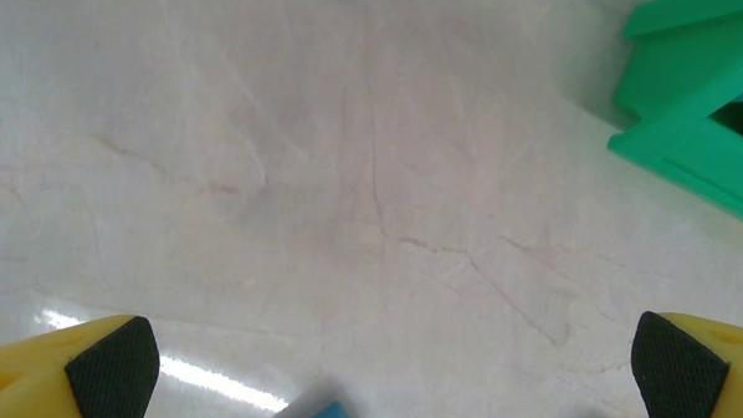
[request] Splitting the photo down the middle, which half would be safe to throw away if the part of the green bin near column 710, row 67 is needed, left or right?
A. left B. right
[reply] A
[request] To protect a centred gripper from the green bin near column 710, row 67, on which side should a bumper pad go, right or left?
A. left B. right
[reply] B
